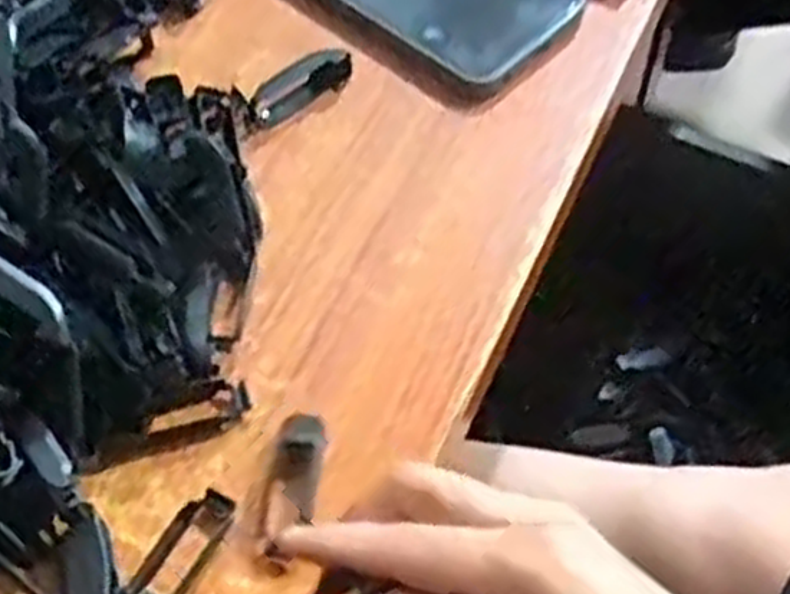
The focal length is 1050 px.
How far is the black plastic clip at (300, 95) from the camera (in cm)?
46.3
